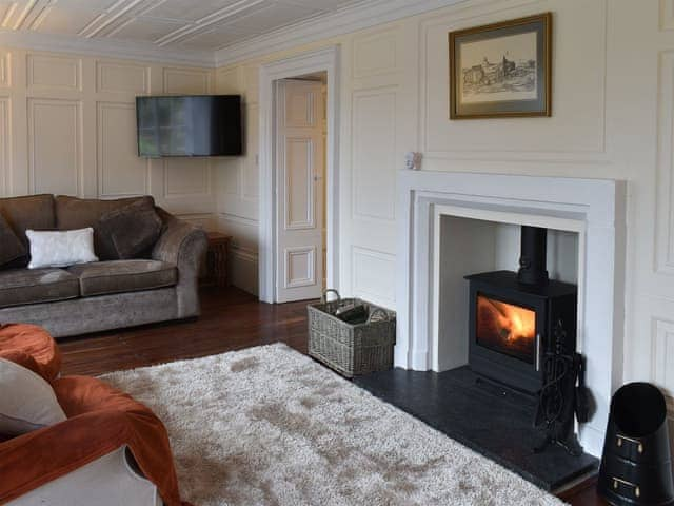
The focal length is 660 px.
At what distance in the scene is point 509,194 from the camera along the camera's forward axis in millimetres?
3359

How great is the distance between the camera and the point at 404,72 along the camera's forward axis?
409cm

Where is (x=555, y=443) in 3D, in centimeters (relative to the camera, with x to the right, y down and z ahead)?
(101, 88, 305)

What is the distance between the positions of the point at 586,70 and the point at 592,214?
0.67 meters

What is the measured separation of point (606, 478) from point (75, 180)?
5.16 meters

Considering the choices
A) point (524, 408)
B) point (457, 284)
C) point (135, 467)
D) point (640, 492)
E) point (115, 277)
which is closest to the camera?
point (135, 467)

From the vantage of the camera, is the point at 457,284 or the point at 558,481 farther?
the point at 457,284

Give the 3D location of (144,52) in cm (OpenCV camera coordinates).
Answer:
(-182, -190, 624)

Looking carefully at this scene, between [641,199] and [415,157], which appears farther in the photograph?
[415,157]

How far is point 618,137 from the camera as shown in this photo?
2.89 meters

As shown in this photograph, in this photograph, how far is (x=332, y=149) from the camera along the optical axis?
4797mm

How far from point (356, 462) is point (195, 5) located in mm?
3308

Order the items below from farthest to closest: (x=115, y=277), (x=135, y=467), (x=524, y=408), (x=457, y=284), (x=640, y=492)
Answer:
(x=115, y=277) → (x=457, y=284) → (x=524, y=408) → (x=640, y=492) → (x=135, y=467)

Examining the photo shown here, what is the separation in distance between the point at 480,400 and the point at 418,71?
1.96 metres

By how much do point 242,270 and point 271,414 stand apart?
322 centimetres

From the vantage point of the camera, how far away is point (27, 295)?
467 cm

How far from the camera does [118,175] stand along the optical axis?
250 inches

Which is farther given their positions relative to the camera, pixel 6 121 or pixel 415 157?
pixel 6 121

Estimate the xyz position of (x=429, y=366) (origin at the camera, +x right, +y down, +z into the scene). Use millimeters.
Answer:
(574, 705, 4105)

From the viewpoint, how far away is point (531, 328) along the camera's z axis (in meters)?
3.44

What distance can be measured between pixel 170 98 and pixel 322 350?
125 inches

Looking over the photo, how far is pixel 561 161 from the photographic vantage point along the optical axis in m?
3.16

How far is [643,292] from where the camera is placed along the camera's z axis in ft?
9.27
